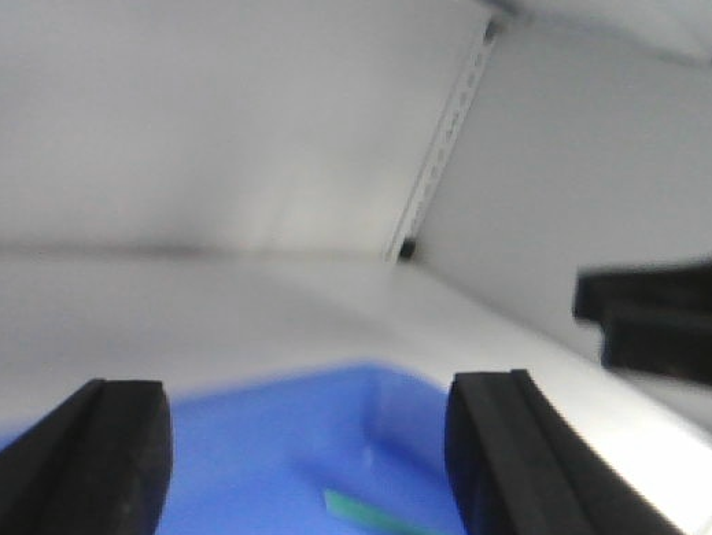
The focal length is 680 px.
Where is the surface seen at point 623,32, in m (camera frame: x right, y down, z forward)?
(0.226, -0.200, 0.589)

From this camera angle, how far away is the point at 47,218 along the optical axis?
0.420 metres

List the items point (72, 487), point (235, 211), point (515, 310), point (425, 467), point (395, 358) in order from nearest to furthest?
point (72, 487) < point (425, 467) < point (395, 358) < point (235, 211) < point (515, 310)

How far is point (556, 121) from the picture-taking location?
0.649 metres

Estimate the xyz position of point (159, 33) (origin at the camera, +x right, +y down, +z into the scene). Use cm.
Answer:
(-12.4, -14.9, 42.0)

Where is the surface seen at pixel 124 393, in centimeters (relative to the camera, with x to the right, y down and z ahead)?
(-3.5, 1.9, 10.1)

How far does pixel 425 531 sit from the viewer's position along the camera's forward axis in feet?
0.990

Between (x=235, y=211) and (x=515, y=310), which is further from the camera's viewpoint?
(x=515, y=310)

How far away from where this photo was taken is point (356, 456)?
1.103 ft

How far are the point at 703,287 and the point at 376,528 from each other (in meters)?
0.159

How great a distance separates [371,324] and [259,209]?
13.4 cm

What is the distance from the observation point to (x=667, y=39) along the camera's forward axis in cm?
56.0

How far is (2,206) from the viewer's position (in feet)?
1.295

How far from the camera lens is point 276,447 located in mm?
304

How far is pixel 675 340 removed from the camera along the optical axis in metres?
0.223

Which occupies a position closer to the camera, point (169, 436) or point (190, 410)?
point (169, 436)

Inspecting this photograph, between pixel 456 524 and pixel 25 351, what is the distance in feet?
0.715

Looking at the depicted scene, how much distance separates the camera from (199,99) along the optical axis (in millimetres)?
465

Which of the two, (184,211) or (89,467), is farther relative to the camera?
(184,211)

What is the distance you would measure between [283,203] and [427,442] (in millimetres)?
282

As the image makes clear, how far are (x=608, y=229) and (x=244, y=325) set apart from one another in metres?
0.355

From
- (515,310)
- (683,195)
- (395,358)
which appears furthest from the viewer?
(515,310)

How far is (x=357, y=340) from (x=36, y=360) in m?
0.227
